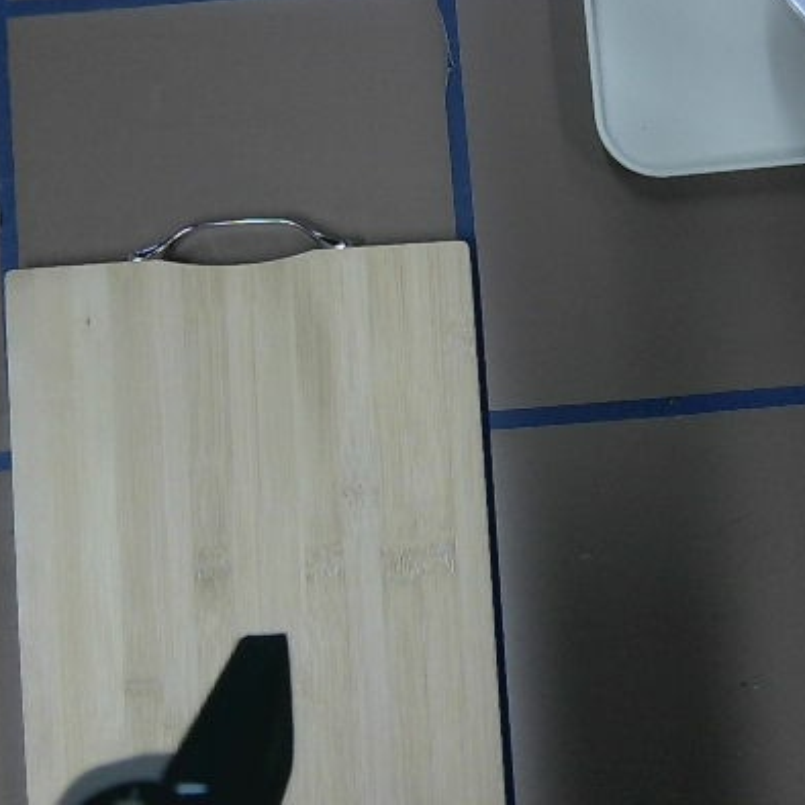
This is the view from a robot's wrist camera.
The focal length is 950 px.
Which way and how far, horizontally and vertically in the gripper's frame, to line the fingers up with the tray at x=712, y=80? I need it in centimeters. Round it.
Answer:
To center the tray at x=712, y=80 on the tool axis, the gripper moves 10 centimeters right and 14 centimeters up.
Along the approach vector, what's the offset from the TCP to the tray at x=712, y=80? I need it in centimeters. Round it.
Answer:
The tray at x=712, y=80 lies ahead of the gripper tips, along the gripper axis, by 36 centimeters.
